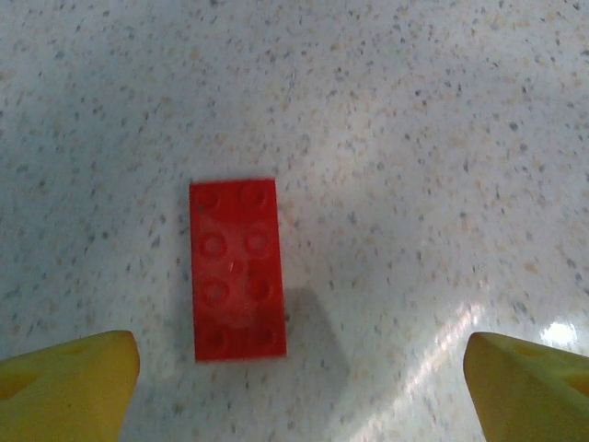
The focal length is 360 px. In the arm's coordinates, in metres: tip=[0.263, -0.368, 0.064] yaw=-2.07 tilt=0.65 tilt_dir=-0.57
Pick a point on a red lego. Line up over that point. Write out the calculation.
Red lego: pixel (237, 296)
Where the gripper would land: (293, 329)
Gap right in the picture ≈ -0.021 m
Gap up in the picture ≈ 0.013 m
Picture right, in the arm's axes = (cos(yaw), sin(yaw)) = (cos(-2.07), sin(-2.07)) = (-0.479, -0.878)
Picture up, in the arm's axes = (-sin(yaw), cos(yaw)) = (0.878, -0.479)
Move = gap right * picture right + gap up * picture up = -0.021 * (-0.479, -0.878) + 0.013 * (0.878, -0.479) = (0.021, 0.012) m
New position = tip + move = (0.263, -0.368) + (0.021, 0.012) = (0.284, -0.356) m
Length of the move = sqrt(0.021^2 + 0.012^2) = 0.024 m
Lined up before moving (within 0.02 m)? 0.024 >= 0.02, so no
